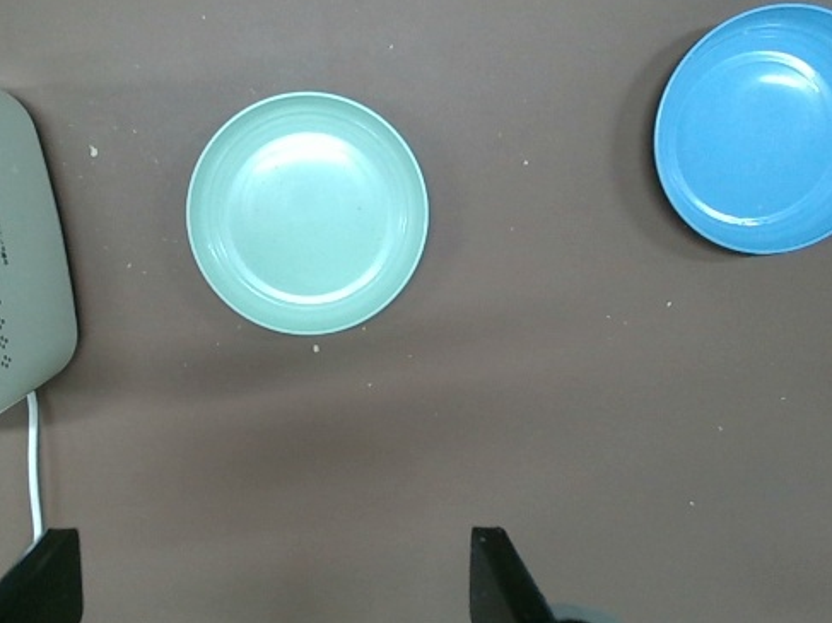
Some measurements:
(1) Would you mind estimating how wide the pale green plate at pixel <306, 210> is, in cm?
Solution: Around 19.9 cm.
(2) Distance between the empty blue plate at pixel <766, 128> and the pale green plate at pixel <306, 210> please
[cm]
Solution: Around 38.6 cm.
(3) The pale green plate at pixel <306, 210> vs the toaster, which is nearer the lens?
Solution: The toaster.
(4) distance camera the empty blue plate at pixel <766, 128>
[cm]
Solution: Around 54.1 cm.
